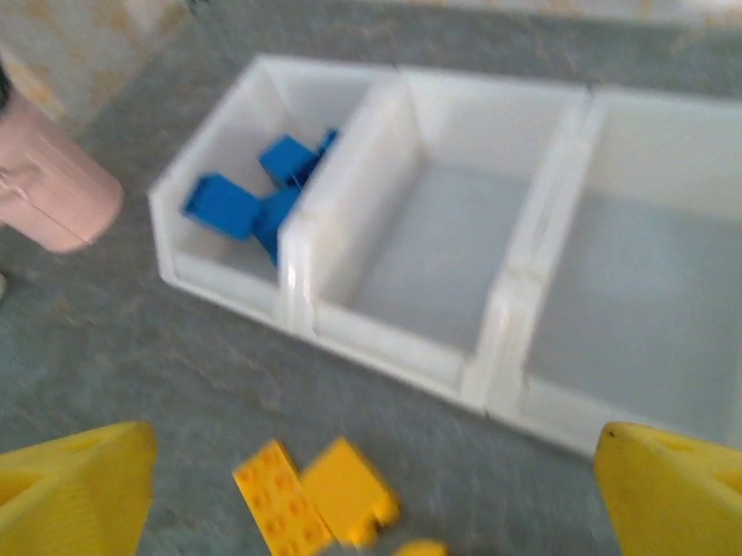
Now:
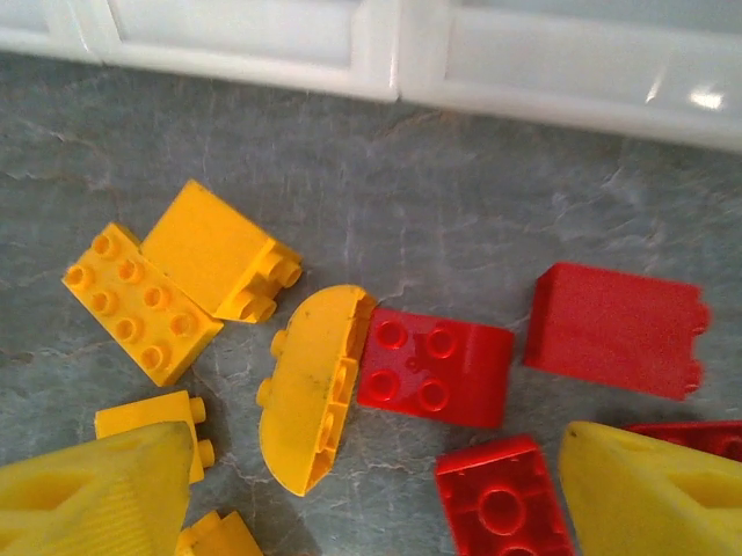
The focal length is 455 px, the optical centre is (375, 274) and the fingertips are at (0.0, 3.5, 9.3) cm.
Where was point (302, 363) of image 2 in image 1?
out of view
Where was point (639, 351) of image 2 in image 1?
out of view
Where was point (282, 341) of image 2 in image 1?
out of view
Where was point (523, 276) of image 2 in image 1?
[559, 555]
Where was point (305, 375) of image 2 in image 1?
out of view
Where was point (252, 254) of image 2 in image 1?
[372, 500]
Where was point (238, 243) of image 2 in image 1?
[365, 491]
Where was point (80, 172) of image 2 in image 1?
[257, 392]
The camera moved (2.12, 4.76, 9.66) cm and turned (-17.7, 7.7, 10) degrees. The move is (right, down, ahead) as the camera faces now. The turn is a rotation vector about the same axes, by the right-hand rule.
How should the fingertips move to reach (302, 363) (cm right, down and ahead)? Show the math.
In image 1: out of view, so can't triangulate
Depth: about 13.7 cm
Right of the camera = (x - centre x) * depth / focal length = (302 - 375) * 13.7 / 455 = -2.2 cm
Down from the camera = (y - centre y) * depth / focal length = (363 - 274) * 13.7 / 455 = 2.7 cm
From the fingertips = (right, down, depth) - fingertips = (-2.2, 2.7, 13.7) - (0.0, 3.5, 9.3) = (-2.2, -0.8, 4.4) cm
Between the fingers? no
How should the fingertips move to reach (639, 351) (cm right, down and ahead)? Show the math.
In image 1: out of view, so can't triangulate
Depth: about 12.2 cm
Right of the camera = (x - centre x) * depth / focal length = (639 - 375) * 12.2 / 455 = 7.1 cm
Down from the camera = (y - centre y) * depth / focal length = (351 - 274) * 12.2 / 455 = 2.1 cm
From the fingertips = (right, down, depth) - fingertips = (7.1, 2.1, 12.2) - (0.0, 3.5, 9.3) = (7.1, -1.4, 2.9) cm
Between the fingers? no
